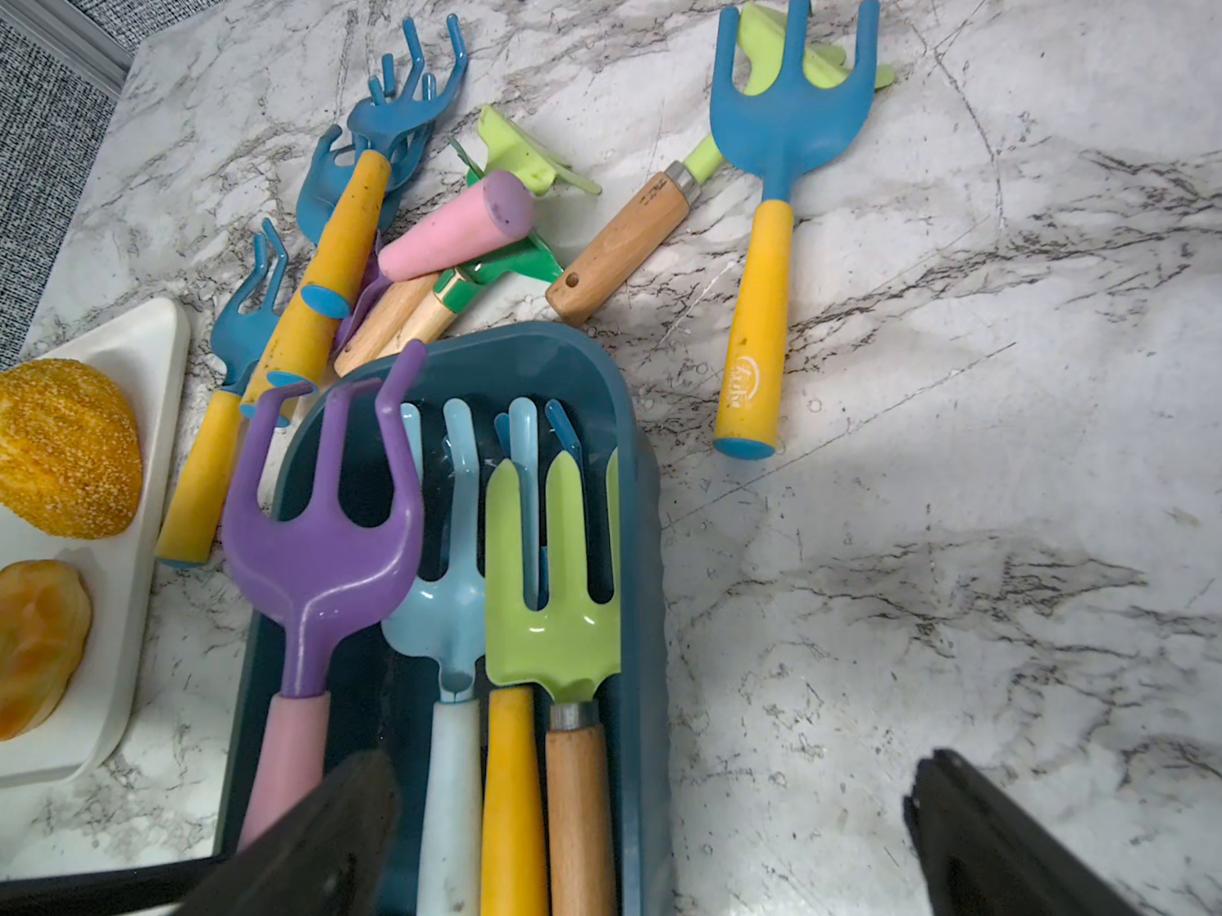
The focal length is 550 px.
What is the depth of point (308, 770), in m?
0.179
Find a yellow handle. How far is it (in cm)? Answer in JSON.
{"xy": [756, 346], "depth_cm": 22.2}
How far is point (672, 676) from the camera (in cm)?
22.6
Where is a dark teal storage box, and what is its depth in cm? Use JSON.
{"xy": [538, 360], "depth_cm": 22.2}
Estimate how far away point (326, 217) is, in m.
0.357
